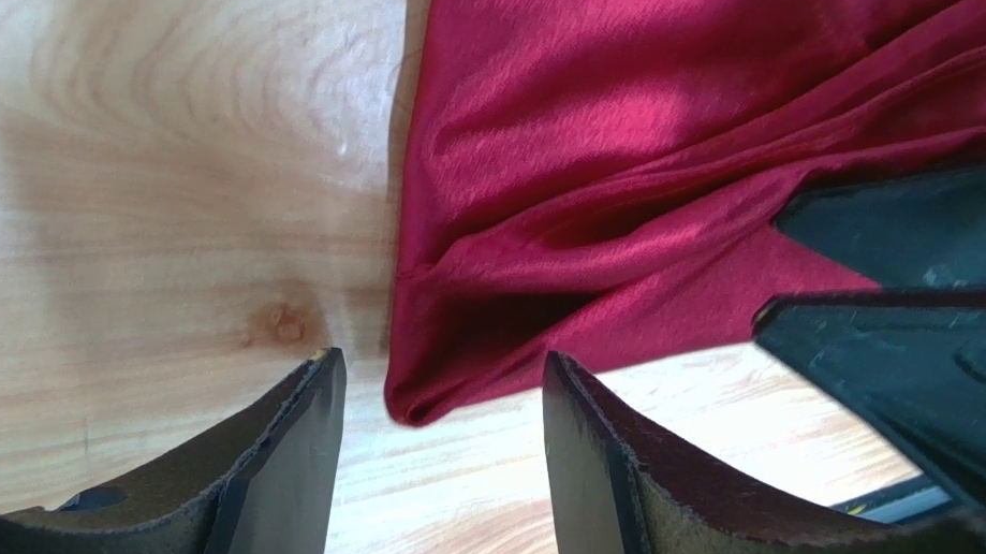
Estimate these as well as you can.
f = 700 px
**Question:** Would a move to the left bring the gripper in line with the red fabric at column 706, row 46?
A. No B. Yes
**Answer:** A

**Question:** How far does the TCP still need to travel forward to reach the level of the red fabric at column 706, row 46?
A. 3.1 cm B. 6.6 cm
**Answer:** B

